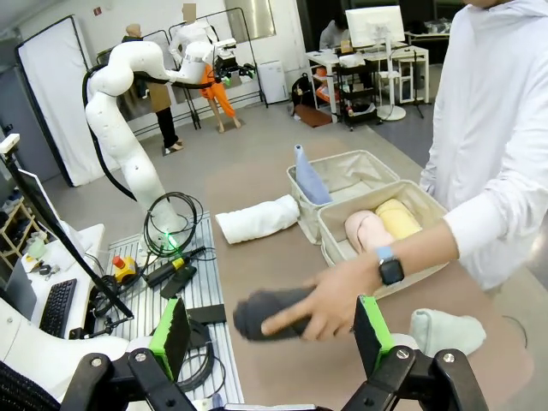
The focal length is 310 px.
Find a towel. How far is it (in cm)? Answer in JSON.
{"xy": [261, 220], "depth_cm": 88.4}
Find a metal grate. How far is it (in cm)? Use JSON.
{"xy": [202, 293], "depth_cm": 97.6}
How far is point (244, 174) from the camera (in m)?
1.218
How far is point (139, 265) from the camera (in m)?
1.122
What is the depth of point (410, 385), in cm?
9.1
